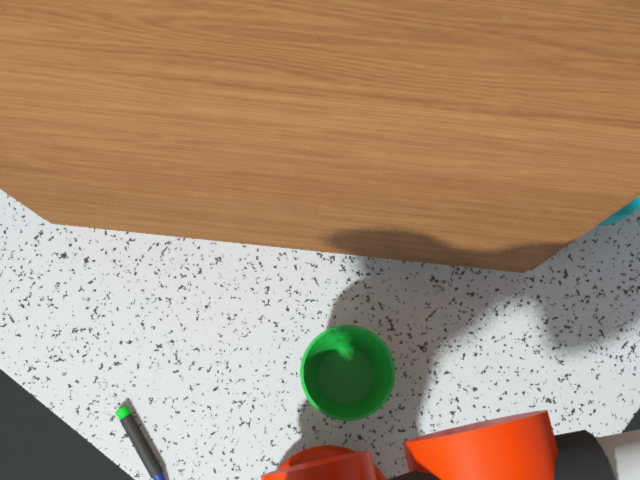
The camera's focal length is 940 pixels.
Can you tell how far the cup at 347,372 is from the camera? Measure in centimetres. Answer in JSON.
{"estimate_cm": 93.8}
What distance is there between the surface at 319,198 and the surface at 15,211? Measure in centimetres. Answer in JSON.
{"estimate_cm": 40.0}
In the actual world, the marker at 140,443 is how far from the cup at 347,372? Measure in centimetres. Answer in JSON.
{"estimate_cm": 21.3}
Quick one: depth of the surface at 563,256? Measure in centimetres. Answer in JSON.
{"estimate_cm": 96.2}
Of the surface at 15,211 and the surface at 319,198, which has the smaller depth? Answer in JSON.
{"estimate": "surface at 319,198"}
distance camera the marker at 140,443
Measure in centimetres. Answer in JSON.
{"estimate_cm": 91.7}
